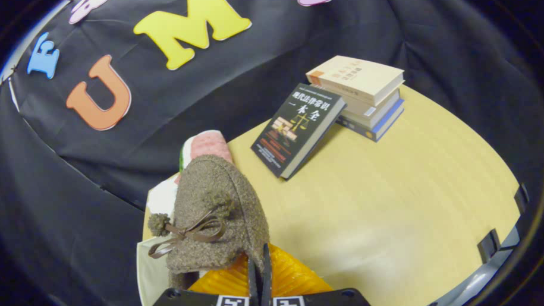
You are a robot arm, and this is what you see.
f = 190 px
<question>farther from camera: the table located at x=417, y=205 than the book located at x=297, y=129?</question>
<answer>No.</answer>
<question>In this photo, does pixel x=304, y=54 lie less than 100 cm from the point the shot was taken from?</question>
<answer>Yes.</answer>
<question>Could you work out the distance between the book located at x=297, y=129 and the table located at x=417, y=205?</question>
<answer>35.4 cm.</answer>
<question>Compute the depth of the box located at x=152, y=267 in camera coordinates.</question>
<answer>29.3 cm.</answer>
